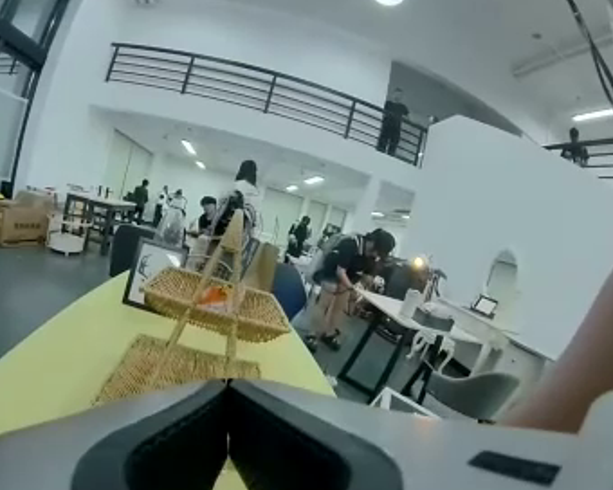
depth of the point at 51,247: 235 cm.
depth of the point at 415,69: 509 cm.
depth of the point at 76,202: 300 cm.
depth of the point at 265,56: 431 cm.
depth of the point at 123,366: 35 cm.
